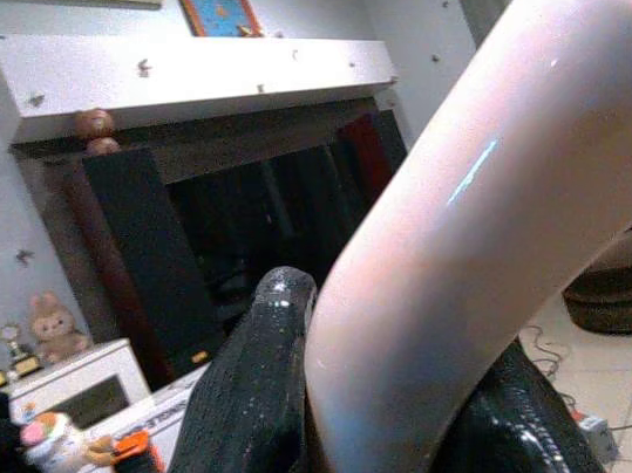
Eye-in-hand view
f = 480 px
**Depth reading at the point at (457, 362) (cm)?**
5.7 cm.

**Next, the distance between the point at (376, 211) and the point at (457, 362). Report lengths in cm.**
2.1 cm.

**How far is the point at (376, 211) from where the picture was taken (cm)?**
6.3 cm.

